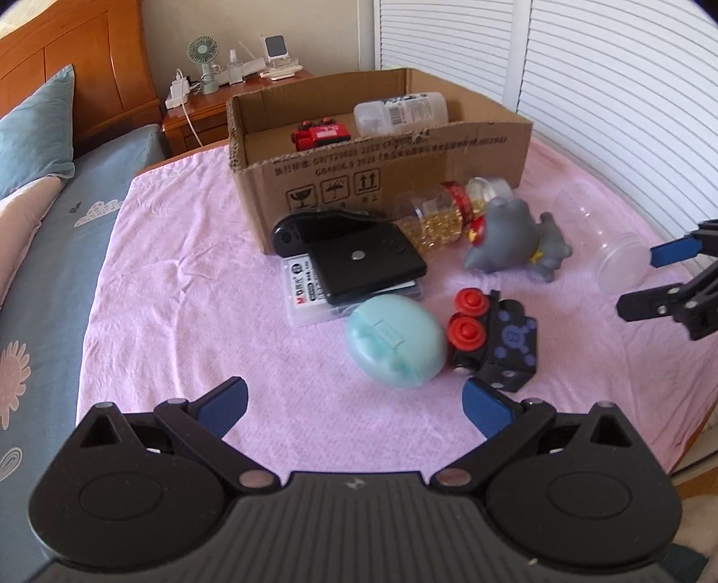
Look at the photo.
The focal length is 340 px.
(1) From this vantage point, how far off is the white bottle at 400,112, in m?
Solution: 0.293 m
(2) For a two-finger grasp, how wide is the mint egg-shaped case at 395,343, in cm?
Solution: 5.8 cm
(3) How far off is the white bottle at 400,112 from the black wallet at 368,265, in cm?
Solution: 18.8 cm
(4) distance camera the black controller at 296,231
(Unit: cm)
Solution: 22.1 cm
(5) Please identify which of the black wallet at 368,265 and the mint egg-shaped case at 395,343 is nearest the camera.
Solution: the mint egg-shaped case
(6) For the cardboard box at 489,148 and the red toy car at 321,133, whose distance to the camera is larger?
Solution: the red toy car
